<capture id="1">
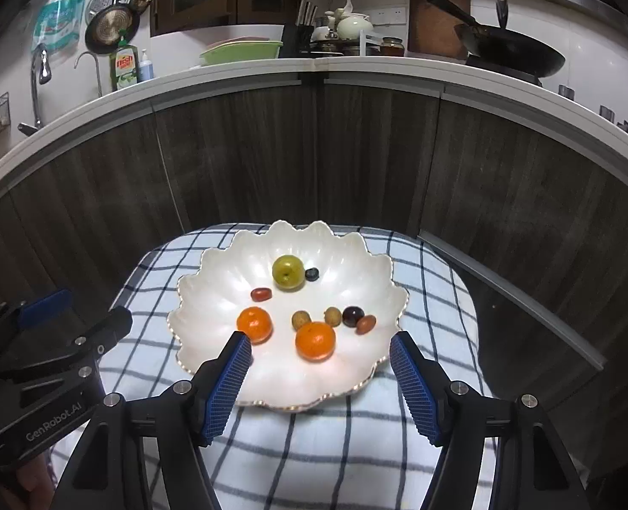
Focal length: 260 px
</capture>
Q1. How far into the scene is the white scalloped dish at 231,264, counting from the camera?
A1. The white scalloped dish at 231,264 sits about 0.381 m away.

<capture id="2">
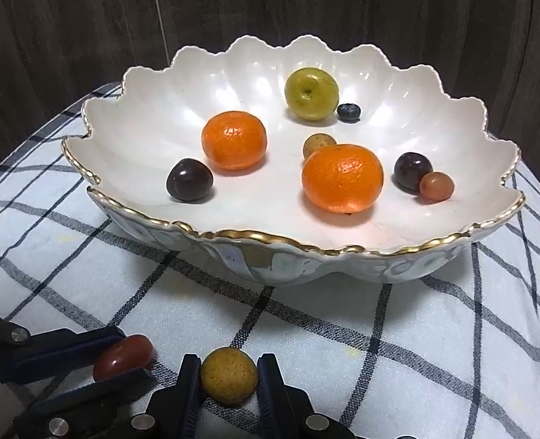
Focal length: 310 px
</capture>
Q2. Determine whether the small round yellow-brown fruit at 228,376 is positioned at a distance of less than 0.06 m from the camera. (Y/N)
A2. N

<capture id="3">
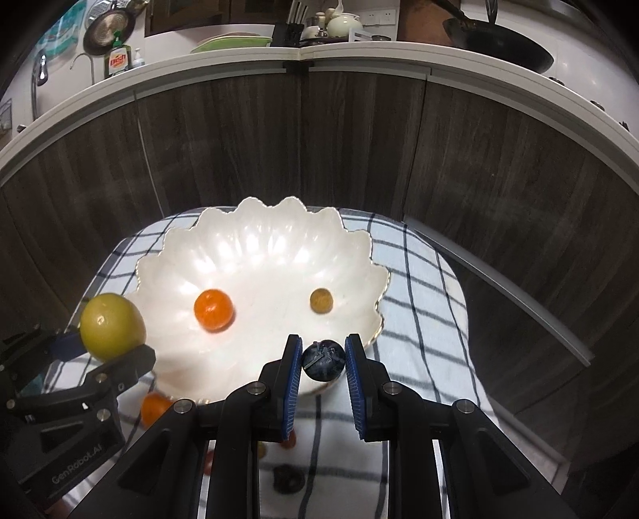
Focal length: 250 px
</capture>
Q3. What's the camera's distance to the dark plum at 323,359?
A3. 0.111 m from the camera.

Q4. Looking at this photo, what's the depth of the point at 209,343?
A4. I'd estimate 0.240 m.

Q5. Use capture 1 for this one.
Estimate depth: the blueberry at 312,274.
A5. I'd estimate 0.390 m.

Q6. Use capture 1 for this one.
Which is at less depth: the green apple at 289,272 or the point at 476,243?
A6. Should be the green apple at 289,272.

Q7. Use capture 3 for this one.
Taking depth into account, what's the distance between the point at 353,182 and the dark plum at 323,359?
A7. Estimated: 0.578 m.

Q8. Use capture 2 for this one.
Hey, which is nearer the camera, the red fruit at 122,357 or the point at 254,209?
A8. The red fruit at 122,357 is closer to the camera.

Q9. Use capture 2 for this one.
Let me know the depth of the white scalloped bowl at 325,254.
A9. Close to 0.094 m.

